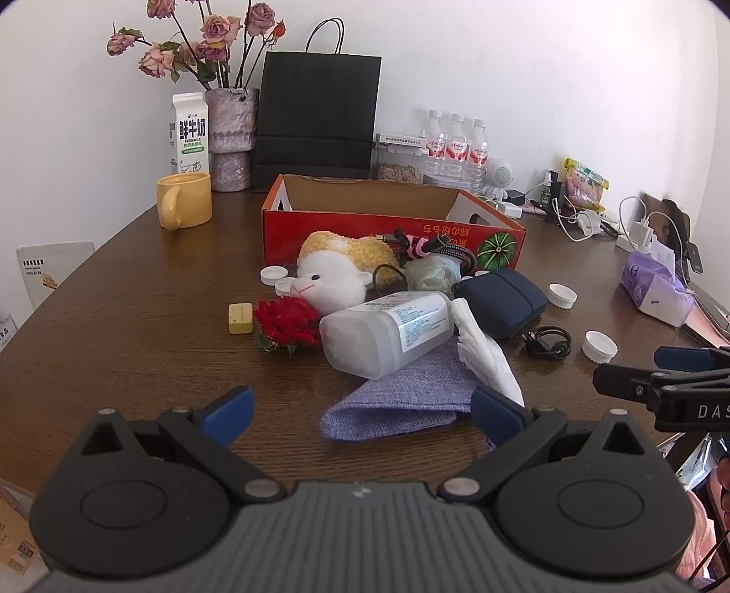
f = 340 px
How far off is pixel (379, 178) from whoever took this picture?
73.4 cm from the camera.
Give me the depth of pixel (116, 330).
It's roughly 25.8 cm from the lens.
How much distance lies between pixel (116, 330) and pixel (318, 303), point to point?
I'd say 19.9 cm.
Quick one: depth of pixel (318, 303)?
26.8 cm.
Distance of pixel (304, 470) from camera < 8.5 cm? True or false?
False.
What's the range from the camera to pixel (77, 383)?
19.6 cm from the camera.
